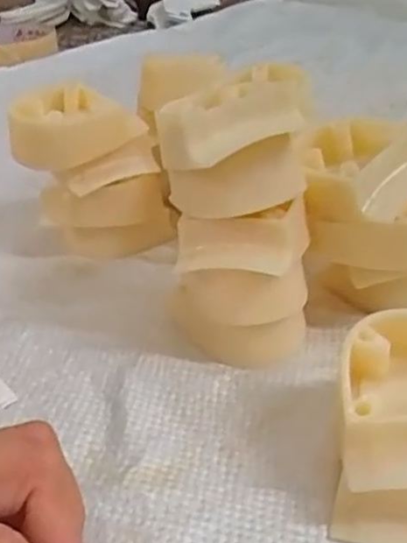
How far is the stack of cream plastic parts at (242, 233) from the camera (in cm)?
27.0
